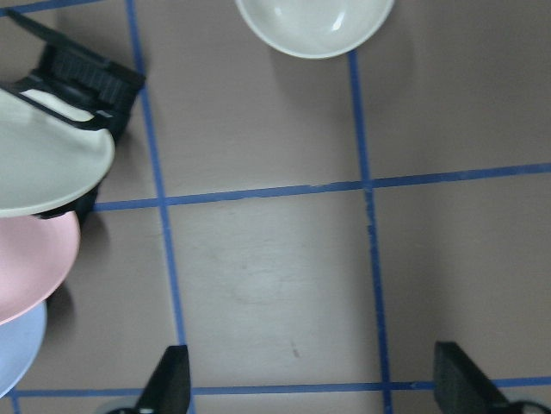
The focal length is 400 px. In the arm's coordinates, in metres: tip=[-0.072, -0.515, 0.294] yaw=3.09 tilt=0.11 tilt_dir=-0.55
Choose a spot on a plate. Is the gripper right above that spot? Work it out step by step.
Plate: at (39, 249)
Going straight down, the gripper lands at: (316, 242)
Offset right in the image ≈ -0.303 m
Offset up in the image ≈ 0.002 m
Image right, in the arm's axes = (cos(yaw), sin(yaw)) = (cos(3.09), sin(3.09)) = (-0.999, 0.052)
Image up, in the arm's axes = (-sin(yaw), cos(yaw)) = (-0.052, -0.999)
Move = offset right × image right + offset up × image up = -0.303 × (-0.999, 0.052) + 0.002 × (-0.052, -0.999) = (0.303, -0.018) m
Target = tip + move = (-0.072, -0.515) + (0.303, -0.018) = (0.231, -0.533) m
Distance to move = √(0.303² + (-0.018)²) = 0.304 m
Lined up (within 0.02 m)? 0.304 ≥ 0.02, so no
